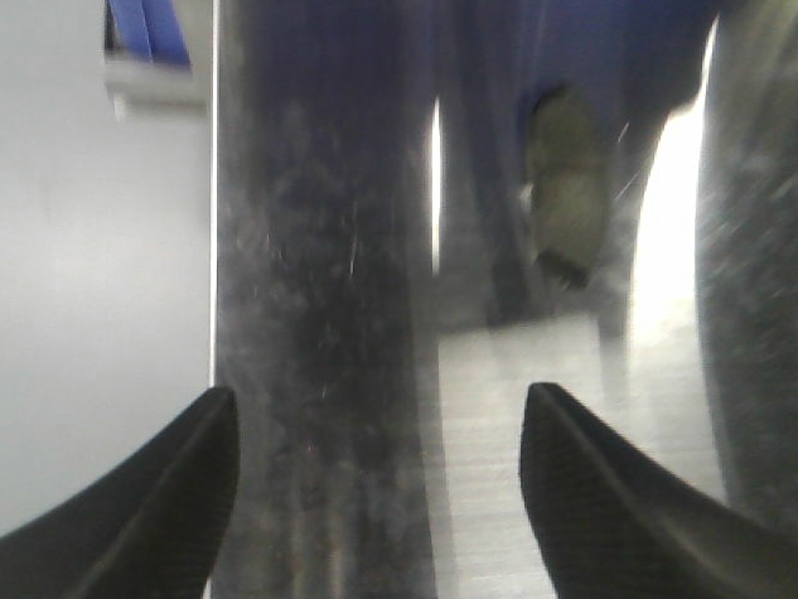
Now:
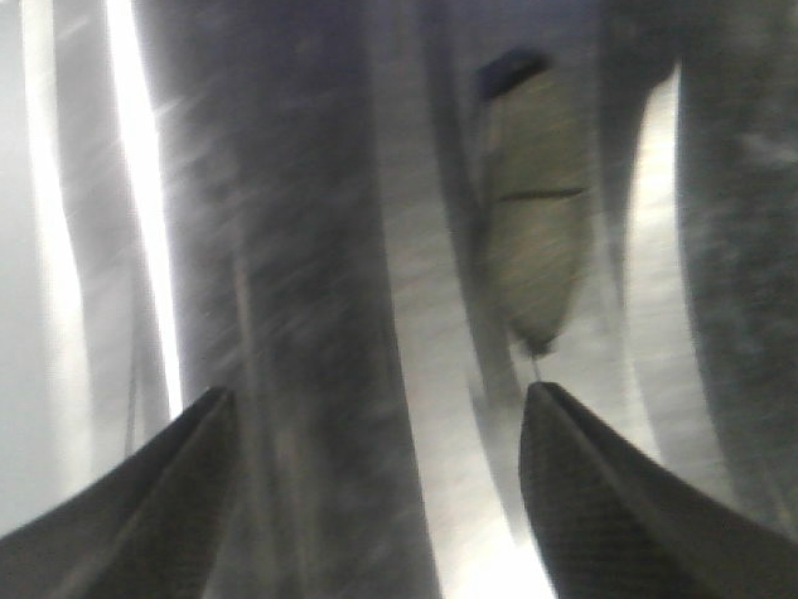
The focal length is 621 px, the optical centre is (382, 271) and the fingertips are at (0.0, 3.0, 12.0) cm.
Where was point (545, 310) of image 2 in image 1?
[575, 254]
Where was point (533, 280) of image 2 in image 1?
[566, 228]
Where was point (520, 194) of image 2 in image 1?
[552, 166]
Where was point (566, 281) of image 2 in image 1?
[593, 231]
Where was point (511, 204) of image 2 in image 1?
[546, 175]
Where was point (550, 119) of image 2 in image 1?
[575, 122]
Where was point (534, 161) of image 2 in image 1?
[562, 147]
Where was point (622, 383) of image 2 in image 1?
[641, 320]
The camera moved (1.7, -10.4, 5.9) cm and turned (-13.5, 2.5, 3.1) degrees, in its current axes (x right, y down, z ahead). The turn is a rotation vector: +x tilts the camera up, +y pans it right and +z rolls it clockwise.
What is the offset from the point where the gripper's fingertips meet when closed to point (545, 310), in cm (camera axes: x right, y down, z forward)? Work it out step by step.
Match in image 1: (575, 254)
Lens distortion: small
With the camera's turn undone = (575, 254) rotated by (13.5, -2.5, -3.1) degrees = (547, 95)
Disparity in y = 95 - 310 = -215 px
Pixels from centre = 95 - 271 = -176 px
Depth = (focal length * move down - pixels from centre * move ahead) / disparity = (621 * (-10.4) - (-176) * 5.9) / (-215) = (-6458.4 - (-1038.4)) / (-215) = -5420 / (-215) = 25.2 cm
Right of the camera = (x - centre x) * depth / focal length = (545 - 382) * 25.2 / 621 = 6.6 cm
Down from the camera = (y - centre y) * depth / focal length = (310 - 271) * 25.2 / 621 = 1.6 cm
From the fingertips = (right, down, depth) - fingertips = (6.6, 1.6, 25.2) - (0.0, 3.0, 12.0) = (6.6, -1.4, 13.2) cm
Between the fingers? no
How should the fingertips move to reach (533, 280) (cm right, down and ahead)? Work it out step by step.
Match in image 1: (566, 228)
Lens distortion: small
With the camera's turn undone = (566, 228) rotated by (13.5, -2.5, -3.1) degrees = (538, 67)
Disparity in y = 67 - 280 = -213 px
Pixels from centre = 67 - 271 = -204 px
Depth = (focal length * move down - pixels from centre * move ahead) / disparity = (621 * (-10.4) - (-204) * 5.9) / (-213) = (-6458.4 - (-1203.6)) / (-213) = -5254.8 / (-213) = 24.7 cm
Right of the camera = (x - centre x) * depth / focal length = (533 - 382) * 24.7 / 621 = 6.0 cm
Down from the camera = (y - centre y) * depth / focal length = (280 - 271) * 24.7 / 621 = 0.4 cm
From the fingertips = (right, down, depth) - fingertips = (6.0, 0.4, 24.7) - (0.0, 3.0, 12.0) = (6.0, -2.6, 12.7) cm
Between the fingers? no
